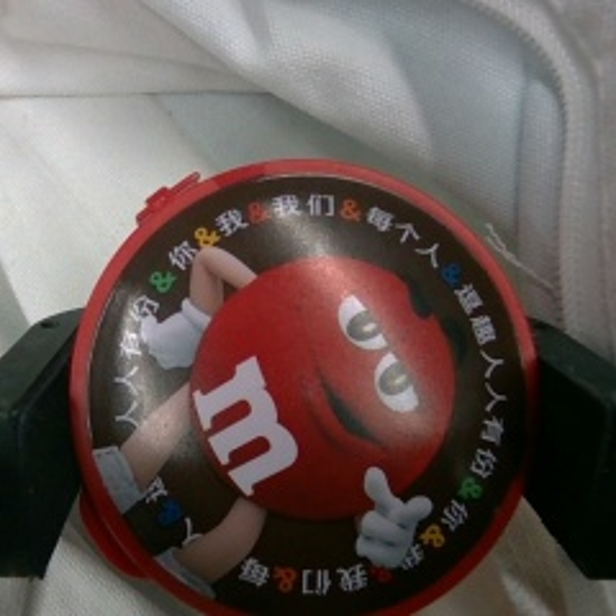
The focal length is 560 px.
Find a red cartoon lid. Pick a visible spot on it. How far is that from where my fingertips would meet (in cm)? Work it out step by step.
Where the fingertips would meet: at (281, 340), depth: about 11.2 cm
Red cartoon lid: at (304, 363), depth: about 6.7 cm
Ahead = object depth - fingertip depth = 6.7 - 11.2 = -4.5 cm
Right of the fingertips: about -0.1 cm
Down from the fingertips: about 0.0 cm
Straight-line distance = sqrt(ahead^2 + right^2 + down^2) = sqrt((-4.5)^2 + (-0.1)^2 + 0.0^2) = 4.5 cm
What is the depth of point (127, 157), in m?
0.153
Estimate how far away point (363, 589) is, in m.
0.067
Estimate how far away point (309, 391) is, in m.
0.067
